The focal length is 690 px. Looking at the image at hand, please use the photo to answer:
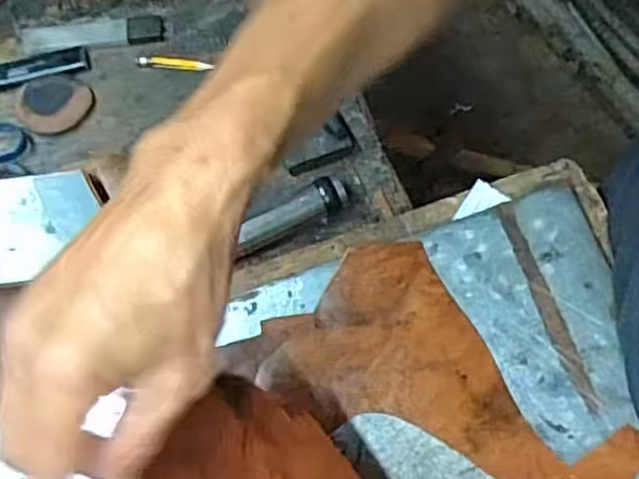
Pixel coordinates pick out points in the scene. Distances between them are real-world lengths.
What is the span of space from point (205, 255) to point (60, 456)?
86 millimetres

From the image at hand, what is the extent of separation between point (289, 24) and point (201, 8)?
1.031 ft

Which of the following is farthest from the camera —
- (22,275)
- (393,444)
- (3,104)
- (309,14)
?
(3,104)

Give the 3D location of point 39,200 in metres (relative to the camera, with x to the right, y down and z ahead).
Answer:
(-0.192, -0.027, 0.475)

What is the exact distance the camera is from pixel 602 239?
0.45 metres

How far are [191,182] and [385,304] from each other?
0.20 meters

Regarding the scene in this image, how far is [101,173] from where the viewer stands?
0.51 meters

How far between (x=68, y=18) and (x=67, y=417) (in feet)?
1.47

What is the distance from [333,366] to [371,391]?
0.091 feet

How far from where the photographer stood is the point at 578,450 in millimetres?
403

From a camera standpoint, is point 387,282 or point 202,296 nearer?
point 202,296

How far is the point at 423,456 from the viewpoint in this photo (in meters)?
0.41

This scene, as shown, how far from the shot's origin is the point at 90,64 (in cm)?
55.0

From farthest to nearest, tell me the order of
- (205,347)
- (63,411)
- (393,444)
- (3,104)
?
(3,104) > (393,444) > (205,347) > (63,411)

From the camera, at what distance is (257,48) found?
0.947ft

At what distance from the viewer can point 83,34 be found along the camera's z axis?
558mm

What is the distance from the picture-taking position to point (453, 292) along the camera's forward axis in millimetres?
438

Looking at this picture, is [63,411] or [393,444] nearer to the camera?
[63,411]

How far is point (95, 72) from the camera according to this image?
1.797ft

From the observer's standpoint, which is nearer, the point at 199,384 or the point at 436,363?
the point at 199,384

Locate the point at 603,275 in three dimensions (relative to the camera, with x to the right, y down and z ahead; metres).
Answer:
(0.181, 0.023, 0.434)

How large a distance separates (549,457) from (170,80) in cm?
38.7

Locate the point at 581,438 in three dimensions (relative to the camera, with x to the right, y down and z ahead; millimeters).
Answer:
(155, 118, 405)
